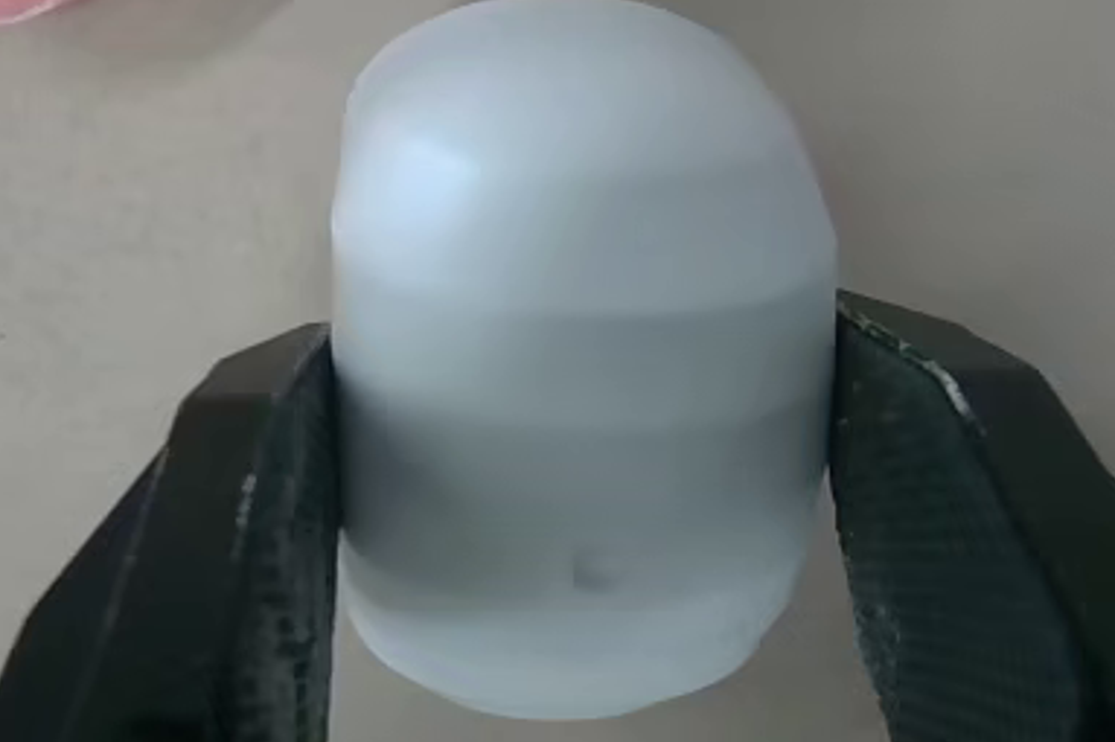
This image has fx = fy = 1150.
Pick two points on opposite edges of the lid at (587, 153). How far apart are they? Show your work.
Actual size: about 3.9 cm
Endpoints: (345, 163), (802, 145)
Size in the image = sqrt((802 - 345)^2 + (163 - 145)^2) = 457 px
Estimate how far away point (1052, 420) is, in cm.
7.4
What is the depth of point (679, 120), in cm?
9.0
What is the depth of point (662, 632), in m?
0.088
